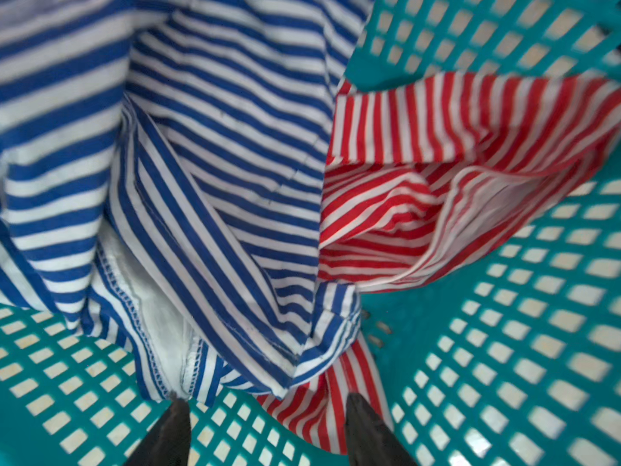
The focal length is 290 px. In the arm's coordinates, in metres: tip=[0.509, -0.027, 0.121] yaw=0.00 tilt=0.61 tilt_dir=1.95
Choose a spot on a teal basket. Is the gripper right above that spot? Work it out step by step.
Teal basket: at (534, 356)
Going straight down, the gripper lands at: (280, 386)
Offset right in the image ≈ 0.094 m
Offset up in the image ≈ 0.013 m
Image right, in the arm's axes = (cos(yaw), sin(yaw)) = (cos(0.00), sin(0.00)) = (1.000, 0.000)
Image up, in the arm's axes = (-sin(yaw), cos(yaw)) = (0.000, 1.000)
Move = offset right · image right + offset up · image up = 0.094 · (1.000, 0.000) + 0.013 · (0.000, 1.000) = (0.094, 0.013) m
New position = tip + move = (0.509, -0.027) + (0.094, 0.013) = (0.603, -0.014) m
Distance to move = √(0.094² + 0.013²) = 0.095 m
Lined up (within 0.02 m)? 0.095 ≥ 0.02, so no
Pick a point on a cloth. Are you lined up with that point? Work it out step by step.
Cloth: at (457, 153)
Going straight down, the gripper lands at: (280, 386)
Offset right in the image ≈ 0.084 m
Offset up in the image ≈ 0.099 m
Image right, in the arm's axes = (cos(yaw), sin(yaw)) = (cos(0.00), sin(0.00)) = (1.000, 0.000)
Image up, in the arm's axes = (-sin(yaw), cos(yaw)) = (0.000, 1.000)
Move = offset right · image right + offset up · image up = 0.084 · (1.000, 0.000) + 0.099 · (0.000, 1.000) = (0.084, 0.099) m
New position = tip + move = (0.509, -0.027) + (0.084, 0.099) = (0.593, 0.072) m
Distance to move = √(0.084² + 0.099²) = 0.130 m
Lined up (within 0.02 m)? 0.130 ≥ 0.02, so no
